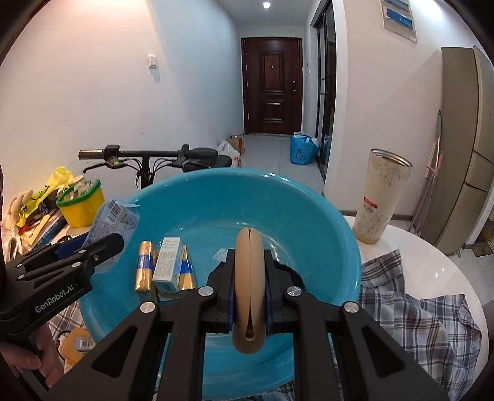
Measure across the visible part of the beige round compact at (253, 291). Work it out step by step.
Actual size ~ 1.5 cm
Endpoints: (234, 291), (265, 291)
Size in the image = 265 - 234 = 31 px
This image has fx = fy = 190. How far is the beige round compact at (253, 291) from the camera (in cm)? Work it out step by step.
Distance = focal length * actual size / size in the image = 190 * 1.5 / 31 = 9.2 cm
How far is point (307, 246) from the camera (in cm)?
25.0
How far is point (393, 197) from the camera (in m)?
0.241
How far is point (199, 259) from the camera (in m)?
0.294
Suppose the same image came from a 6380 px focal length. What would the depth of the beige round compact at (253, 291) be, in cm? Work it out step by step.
Distance = focal length * actual size / size in the image = 6380 * 1.5 / 31 = 308.7 cm
